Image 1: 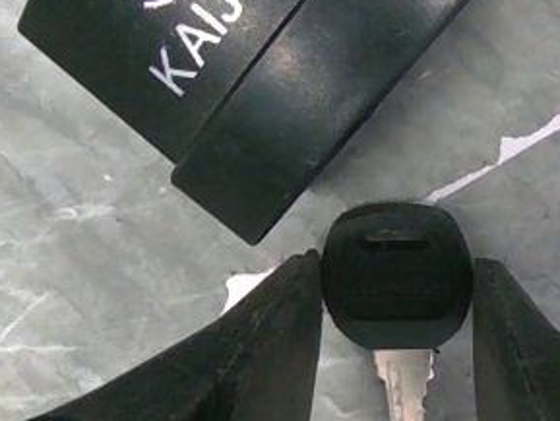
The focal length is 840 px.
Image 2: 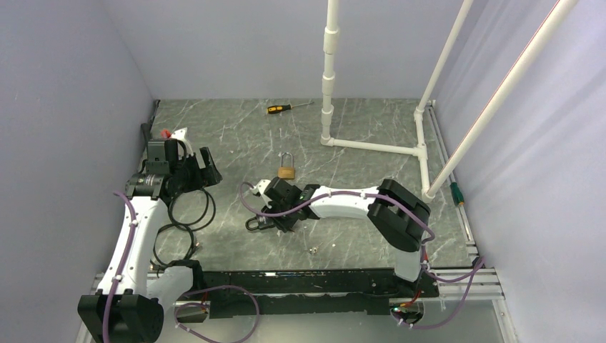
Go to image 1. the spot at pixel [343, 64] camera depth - 0.110 meters.
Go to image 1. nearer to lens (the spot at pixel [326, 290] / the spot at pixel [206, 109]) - The spot at pixel [206, 109].
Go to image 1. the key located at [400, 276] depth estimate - 0.144 meters.
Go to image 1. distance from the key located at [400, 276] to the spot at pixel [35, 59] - 0.073 meters.
